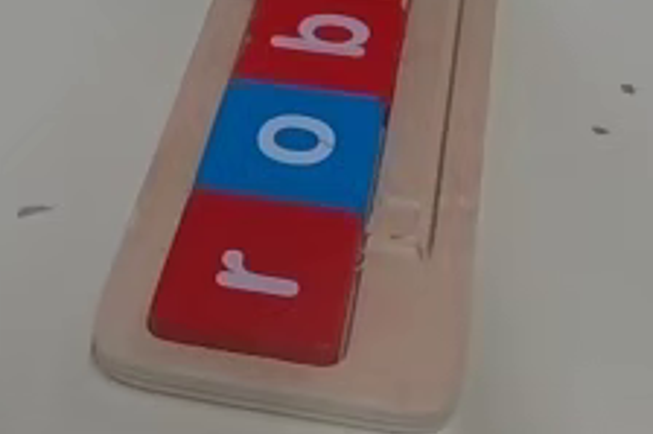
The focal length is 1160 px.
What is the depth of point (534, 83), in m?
0.22
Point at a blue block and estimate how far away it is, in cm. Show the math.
Pixel: (287, 144)
Endpoints: (214, 130), (378, 158)
Apparent span = sqrt((378 - 214)^2 + (158 - 130)^2) = 166 px
True span: about 2.8 cm
Depth = focal length * true span / apparent span = 1160 * 2.8 / 166 = 19.6 cm
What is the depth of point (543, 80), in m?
0.22
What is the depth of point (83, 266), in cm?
19.2
